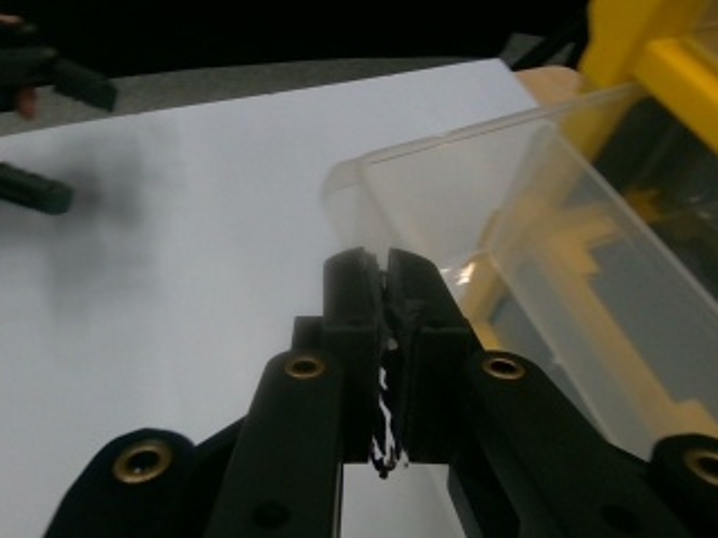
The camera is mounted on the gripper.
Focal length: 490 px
Relative to the camera, is the spot at pixel x=678, y=50 farther off than the spot at pixel x=620, y=164? Reply YES or NO.
Answer:
NO
Under 70 cm from the camera, the spot at pixel x=54, y=462? Reply YES or NO.
Answer:
YES
Out of the spot at pixel x=541, y=131 and the spot at pixel x=476, y=368, which one is the farther away?
Answer:
the spot at pixel x=541, y=131
How far does the spot at pixel x=277, y=272 lie from the point of view of this shot? I need it in centimeters.
Answer:
35.1 cm
What is the direct line distance between the spot at pixel x=277, y=272 and the spot at pixel x=620, y=164? I need it in centimeters.
Answer:
22.5 cm
What's the distance to the spot at pixel x=698, y=117 from the camera position? I need it in centimeters.
Answer:
15.1 cm
Estimate the true distance between the spot at pixel x=698, y=117 and the spot at pixel x=541, y=131. I need it in centimeters.
Answer:
4.3 cm
